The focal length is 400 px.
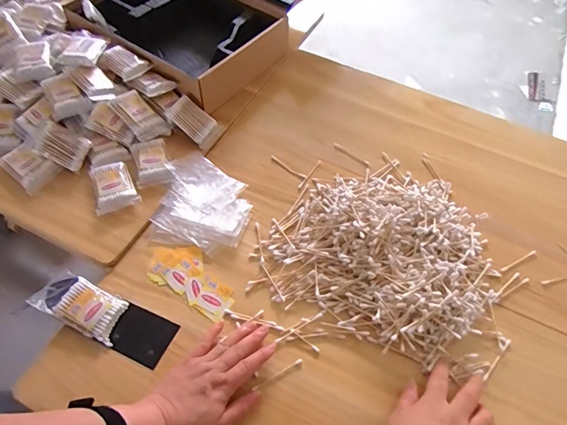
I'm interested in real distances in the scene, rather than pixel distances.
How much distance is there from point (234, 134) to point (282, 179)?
0.14 metres

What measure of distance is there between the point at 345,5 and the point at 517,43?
940mm

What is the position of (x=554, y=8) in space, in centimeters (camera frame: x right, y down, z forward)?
(153.1, -115.4, 226.6)

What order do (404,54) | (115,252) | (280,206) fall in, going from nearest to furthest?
(115,252) → (280,206) → (404,54)

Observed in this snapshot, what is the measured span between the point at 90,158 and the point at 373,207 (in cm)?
45.7

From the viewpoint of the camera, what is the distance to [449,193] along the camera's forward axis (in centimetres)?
65.8

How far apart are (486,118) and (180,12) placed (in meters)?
0.67

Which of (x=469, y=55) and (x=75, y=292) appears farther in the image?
(x=469, y=55)

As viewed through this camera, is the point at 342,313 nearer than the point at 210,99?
Yes

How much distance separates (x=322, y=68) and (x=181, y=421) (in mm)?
708

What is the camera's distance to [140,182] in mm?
631

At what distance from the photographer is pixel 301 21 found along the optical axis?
1.45 m

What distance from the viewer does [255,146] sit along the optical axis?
27.94 inches

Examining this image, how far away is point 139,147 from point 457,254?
1.719ft

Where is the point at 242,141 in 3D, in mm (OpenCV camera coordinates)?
(-73, -126, 717)

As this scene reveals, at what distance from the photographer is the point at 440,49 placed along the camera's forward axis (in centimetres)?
185.0

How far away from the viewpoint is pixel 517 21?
86.78 inches

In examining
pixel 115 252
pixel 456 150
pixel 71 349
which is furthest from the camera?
pixel 456 150

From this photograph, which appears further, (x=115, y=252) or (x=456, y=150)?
(x=456, y=150)

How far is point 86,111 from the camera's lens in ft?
2.19

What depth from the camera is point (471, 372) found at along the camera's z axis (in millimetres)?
506

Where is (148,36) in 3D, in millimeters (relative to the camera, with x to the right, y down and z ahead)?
(-303, -395, 902)

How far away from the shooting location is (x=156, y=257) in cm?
58.1
